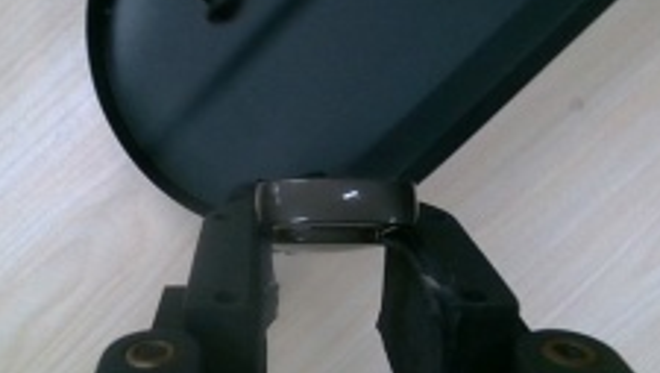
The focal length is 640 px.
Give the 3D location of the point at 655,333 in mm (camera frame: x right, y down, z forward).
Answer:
(150, 68, 308)

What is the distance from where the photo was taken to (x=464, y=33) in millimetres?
278

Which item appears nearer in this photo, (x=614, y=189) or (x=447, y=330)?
(x=447, y=330)

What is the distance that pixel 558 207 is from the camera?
0.294 m

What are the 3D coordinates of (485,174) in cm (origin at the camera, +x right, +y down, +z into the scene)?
(6.7, -0.5, 28.8)

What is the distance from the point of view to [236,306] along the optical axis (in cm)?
7.5

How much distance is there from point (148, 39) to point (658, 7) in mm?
217

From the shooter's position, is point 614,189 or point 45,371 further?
point 614,189

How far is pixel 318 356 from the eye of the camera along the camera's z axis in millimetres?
287

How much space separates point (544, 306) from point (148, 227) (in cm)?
18.2

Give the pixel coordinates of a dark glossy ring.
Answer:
[332,207]

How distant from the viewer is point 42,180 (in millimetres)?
259

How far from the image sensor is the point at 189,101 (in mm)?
264

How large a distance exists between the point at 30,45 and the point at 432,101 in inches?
6.66

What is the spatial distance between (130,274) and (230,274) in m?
0.203

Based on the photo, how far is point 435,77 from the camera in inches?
10.95

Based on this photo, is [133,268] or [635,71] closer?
[133,268]

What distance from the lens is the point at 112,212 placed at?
0.265 metres
